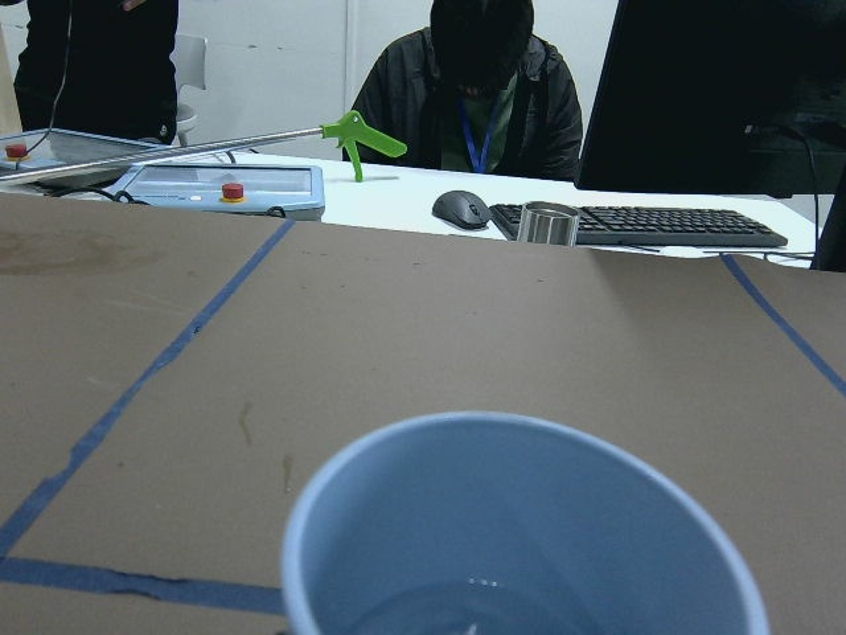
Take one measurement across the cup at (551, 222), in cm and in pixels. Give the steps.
Real size ~ 5.3 cm
Edge pixels: (521, 220), (576, 225)
Size in the image = sqrt((576 - 521)**2 + (225 - 220)**2) = 55 px
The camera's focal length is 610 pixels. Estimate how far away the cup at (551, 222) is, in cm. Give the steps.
Depth = focal length * real size / size in the image = 610 * 5.3 / 55 = 58.8 cm
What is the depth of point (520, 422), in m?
0.187
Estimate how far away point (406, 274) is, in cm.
47.8
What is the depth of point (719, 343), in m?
0.415
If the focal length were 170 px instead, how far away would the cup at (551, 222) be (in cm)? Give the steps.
Depth = focal length * real size / size in the image = 170 * 5.3 / 55 = 16.4 cm
